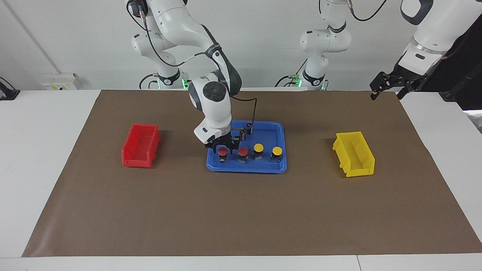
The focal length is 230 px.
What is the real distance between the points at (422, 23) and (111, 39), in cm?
177.7
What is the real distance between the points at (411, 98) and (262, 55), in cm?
102.4
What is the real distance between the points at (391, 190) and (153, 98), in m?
1.171
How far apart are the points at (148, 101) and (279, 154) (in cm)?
72.1
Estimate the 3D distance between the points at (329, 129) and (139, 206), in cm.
89.0
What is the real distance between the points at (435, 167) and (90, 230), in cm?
140.7
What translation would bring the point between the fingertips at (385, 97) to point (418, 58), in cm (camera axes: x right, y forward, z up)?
-4.0, -19.3, 6.6
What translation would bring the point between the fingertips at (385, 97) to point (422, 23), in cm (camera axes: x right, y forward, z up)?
-3.3, -19.9, 15.0
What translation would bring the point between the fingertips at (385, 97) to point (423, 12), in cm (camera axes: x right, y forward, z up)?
-4.0, -21.2, 16.8
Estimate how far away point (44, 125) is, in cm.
107.9
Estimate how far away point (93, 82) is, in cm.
193.3
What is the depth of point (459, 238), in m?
0.829
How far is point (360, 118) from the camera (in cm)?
114.4
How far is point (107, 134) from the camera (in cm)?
106.1
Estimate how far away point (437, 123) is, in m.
1.151
